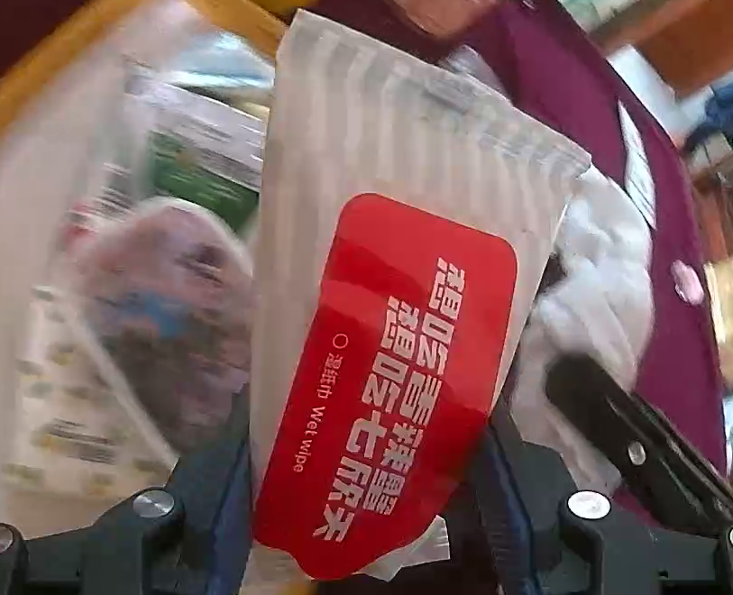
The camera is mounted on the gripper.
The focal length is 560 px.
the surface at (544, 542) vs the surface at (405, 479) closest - The surface at (544, 542).
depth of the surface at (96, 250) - 6 in.
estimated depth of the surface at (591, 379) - 6 in.
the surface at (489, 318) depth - 4 in.
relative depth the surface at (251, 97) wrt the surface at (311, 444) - 5 in.
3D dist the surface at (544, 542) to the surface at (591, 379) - 4 in.
